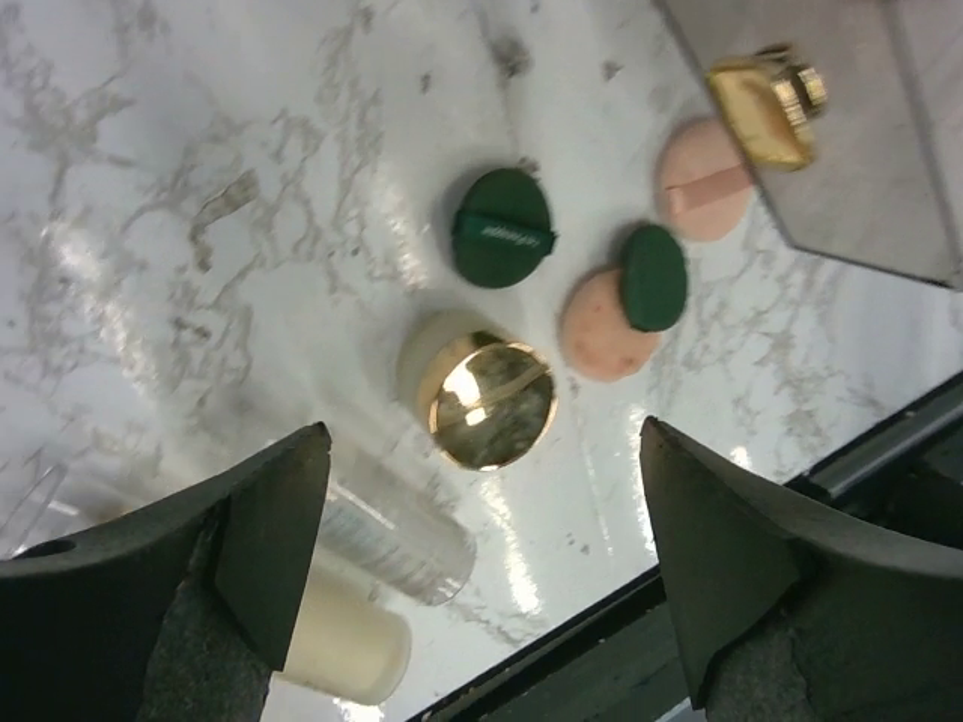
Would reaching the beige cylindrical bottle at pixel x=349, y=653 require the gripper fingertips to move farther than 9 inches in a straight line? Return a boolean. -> false
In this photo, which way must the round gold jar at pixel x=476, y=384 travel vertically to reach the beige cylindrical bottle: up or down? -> down
